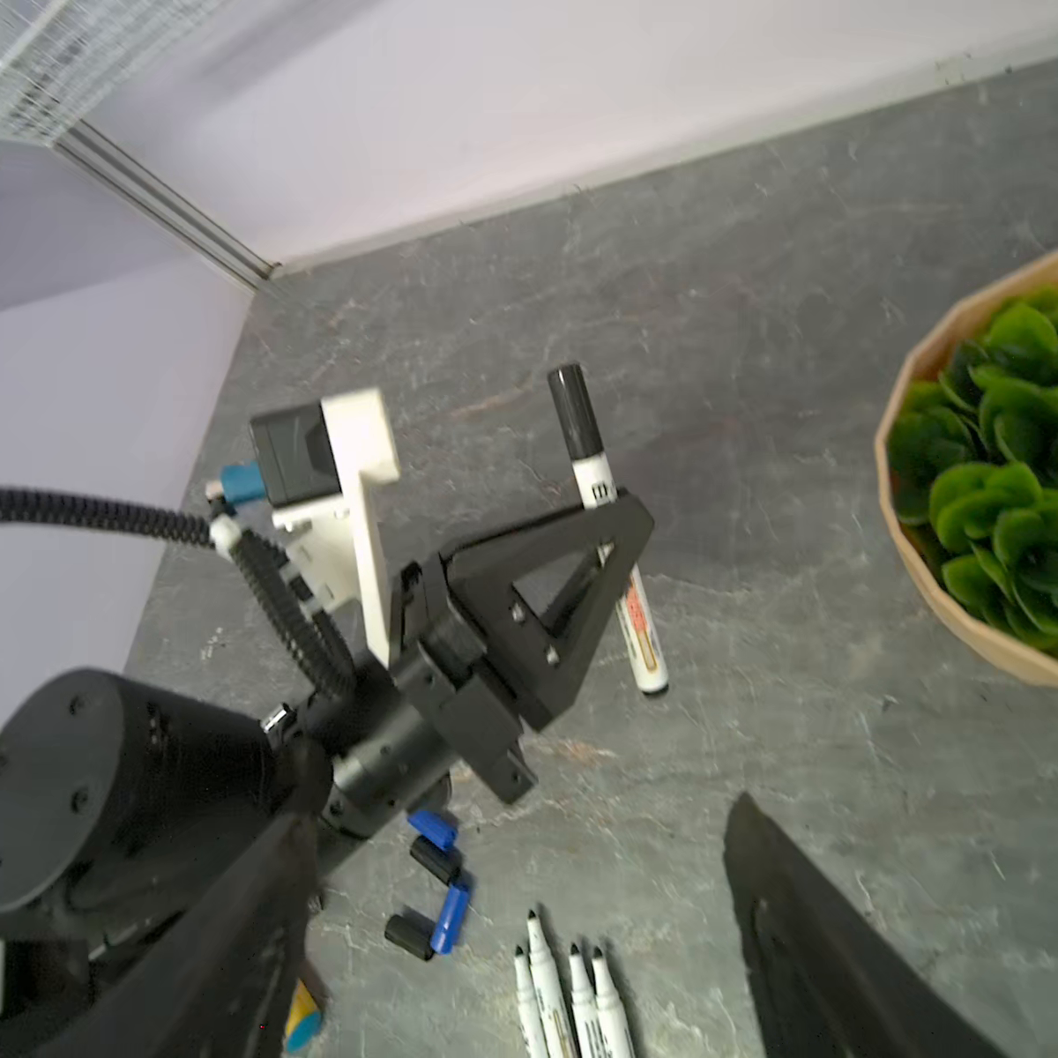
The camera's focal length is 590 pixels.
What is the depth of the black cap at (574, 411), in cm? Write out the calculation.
Actual size ≈ 3.4 cm
Edges: (562, 366), (588, 457)
Apparent size = √((588 - 562)² + (457 - 366)²) = 95 px
Distance from the camera = focal length × actual size / apparent size = 590 × 3.4 / 95 = 21.1 cm
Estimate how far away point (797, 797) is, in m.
0.291
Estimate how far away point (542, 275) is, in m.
0.496
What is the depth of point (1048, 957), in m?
0.232
